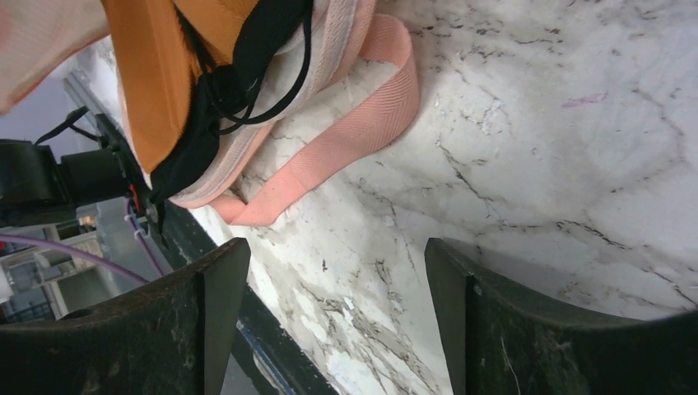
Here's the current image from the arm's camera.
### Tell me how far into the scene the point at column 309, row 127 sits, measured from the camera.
18.5 centimetres

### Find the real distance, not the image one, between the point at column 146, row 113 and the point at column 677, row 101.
26.7 centimetres

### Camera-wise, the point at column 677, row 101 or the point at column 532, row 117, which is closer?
the point at column 677, row 101

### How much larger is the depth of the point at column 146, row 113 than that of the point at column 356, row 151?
7.1 centimetres

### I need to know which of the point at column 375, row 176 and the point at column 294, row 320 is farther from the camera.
the point at column 294, row 320

